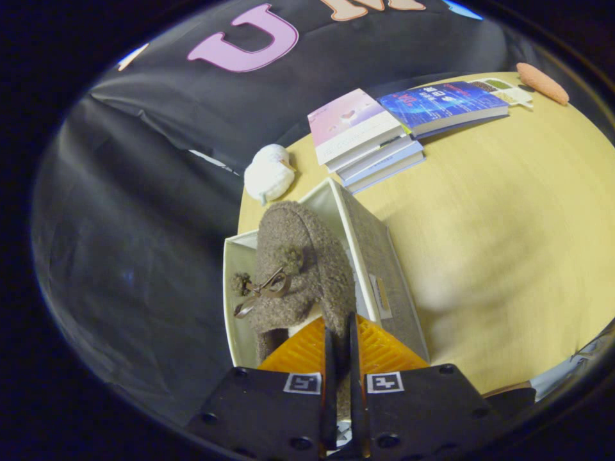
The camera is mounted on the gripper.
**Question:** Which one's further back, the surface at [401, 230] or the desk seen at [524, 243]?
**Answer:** surface at [401, 230]

